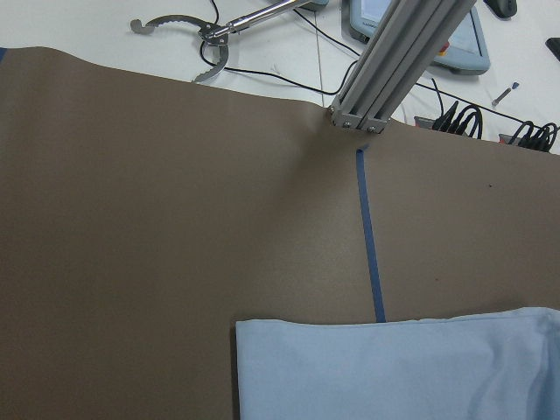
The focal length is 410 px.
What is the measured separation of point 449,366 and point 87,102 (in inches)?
17.38

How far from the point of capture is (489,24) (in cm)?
94.2

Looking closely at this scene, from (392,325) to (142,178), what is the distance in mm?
279

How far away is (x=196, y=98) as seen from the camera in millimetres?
461

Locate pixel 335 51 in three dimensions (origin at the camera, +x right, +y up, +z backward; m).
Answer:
(0.100, 0.293, -0.741)

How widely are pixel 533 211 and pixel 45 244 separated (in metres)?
0.56

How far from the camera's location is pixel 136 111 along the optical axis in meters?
0.43

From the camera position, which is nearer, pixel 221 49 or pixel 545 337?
pixel 545 337

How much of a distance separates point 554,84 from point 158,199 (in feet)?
3.01

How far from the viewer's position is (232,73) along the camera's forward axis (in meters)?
0.64

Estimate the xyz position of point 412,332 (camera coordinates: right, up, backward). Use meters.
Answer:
(0.126, -0.115, -0.389)

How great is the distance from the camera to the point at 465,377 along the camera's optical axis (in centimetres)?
38.0

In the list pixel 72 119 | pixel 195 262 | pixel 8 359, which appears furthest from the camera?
pixel 72 119

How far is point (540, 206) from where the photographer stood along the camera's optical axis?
53.2 cm

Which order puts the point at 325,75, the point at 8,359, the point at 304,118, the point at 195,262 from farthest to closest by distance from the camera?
the point at 325,75, the point at 304,118, the point at 195,262, the point at 8,359

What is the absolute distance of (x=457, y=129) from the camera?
65.6 cm

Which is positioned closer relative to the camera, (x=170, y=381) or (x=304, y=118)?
(x=170, y=381)

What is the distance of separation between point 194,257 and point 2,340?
6.15 inches

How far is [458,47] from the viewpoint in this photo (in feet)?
2.65

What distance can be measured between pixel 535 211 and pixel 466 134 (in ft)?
0.70

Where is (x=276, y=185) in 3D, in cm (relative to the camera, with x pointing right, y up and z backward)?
(-0.5, 2.8, -43.4)

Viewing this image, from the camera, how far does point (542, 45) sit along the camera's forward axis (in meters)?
0.96

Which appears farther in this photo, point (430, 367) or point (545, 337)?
point (545, 337)
